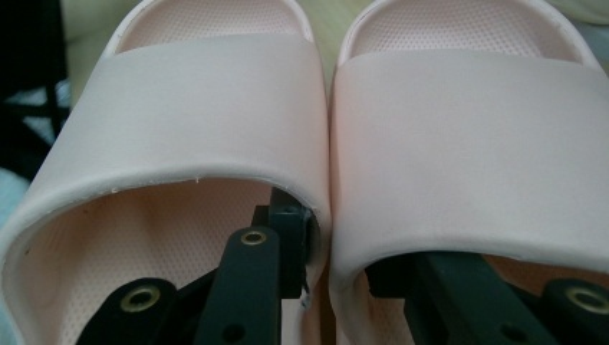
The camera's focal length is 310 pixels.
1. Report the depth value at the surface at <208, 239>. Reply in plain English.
The photo places the surface at <208, 239> at a depth of 6.3 inches.
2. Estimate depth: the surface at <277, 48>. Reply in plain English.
From the viewpoint of this photo, the surface at <277, 48> is 5.4 inches away.
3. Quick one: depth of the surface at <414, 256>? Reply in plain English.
The z-distance from the camera to the surface at <414, 256> is 3.0 inches.
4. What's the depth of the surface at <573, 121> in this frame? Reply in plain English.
The surface at <573, 121> lies at roughly 3.6 inches from the camera.
